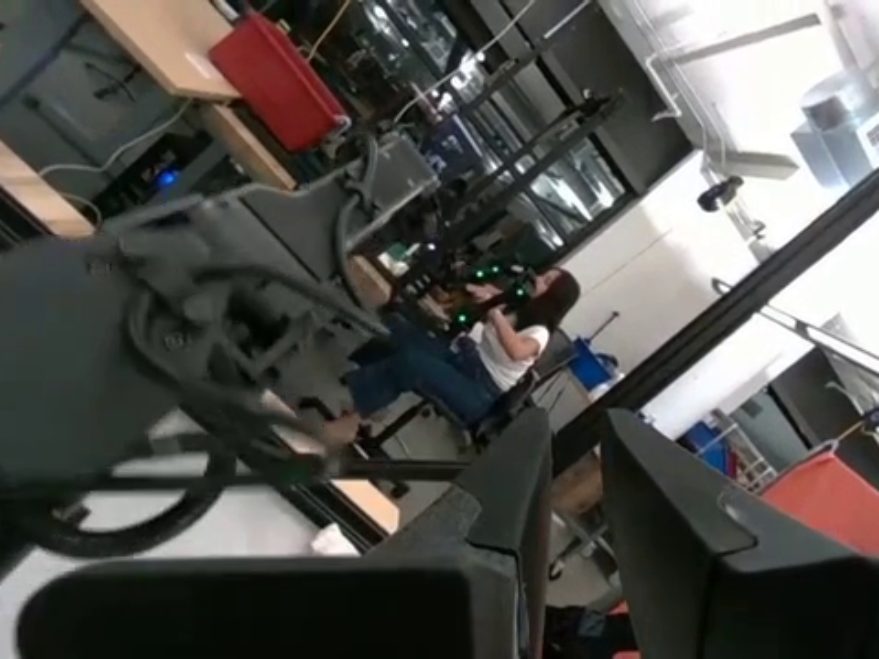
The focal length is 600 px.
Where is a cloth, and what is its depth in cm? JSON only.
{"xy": [431, 368], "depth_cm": 255.1}
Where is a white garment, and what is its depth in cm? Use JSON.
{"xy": [504, 368], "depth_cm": 249.5}
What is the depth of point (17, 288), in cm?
16.7
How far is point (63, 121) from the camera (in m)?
2.453
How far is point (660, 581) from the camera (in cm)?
7.4
